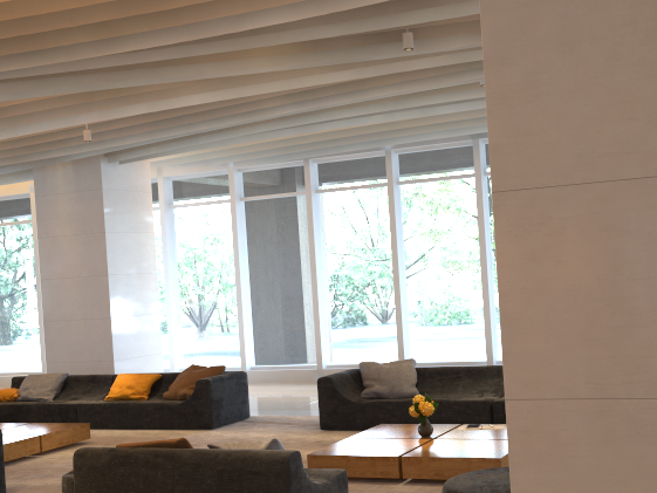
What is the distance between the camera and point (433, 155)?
51.6ft

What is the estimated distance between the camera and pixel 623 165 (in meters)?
2.98

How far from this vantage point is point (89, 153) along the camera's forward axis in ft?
46.7

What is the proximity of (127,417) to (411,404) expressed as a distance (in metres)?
3.54

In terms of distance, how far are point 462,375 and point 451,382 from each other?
135mm

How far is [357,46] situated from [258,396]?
7157 millimetres

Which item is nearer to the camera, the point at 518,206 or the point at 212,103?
the point at 518,206

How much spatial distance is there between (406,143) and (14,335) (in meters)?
8.44

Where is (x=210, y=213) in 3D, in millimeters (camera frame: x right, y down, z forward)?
(-1978, -545, 17363)

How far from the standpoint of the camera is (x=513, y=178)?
10.2 ft

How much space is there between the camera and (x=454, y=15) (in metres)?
7.74

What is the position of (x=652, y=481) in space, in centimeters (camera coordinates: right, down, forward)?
(92, 67, 294)

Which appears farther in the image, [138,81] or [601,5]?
[138,81]

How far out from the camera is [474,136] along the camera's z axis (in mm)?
15183

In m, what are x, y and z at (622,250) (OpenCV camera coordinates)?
(0.84, 0.01, 2.98)

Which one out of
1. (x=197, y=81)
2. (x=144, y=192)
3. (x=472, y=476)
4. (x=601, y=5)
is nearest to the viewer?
(x=601, y=5)

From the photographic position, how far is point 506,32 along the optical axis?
10.2ft

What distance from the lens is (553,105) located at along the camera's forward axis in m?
3.06

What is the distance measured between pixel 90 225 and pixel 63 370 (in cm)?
221

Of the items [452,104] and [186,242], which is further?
[186,242]

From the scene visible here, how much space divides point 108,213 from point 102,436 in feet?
14.4

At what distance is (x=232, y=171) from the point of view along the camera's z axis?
1693 centimetres

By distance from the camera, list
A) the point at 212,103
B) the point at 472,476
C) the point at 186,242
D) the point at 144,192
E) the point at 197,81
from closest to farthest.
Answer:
the point at 472,476
the point at 197,81
the point at 212,103
the point at 144,192
the point at 186,242
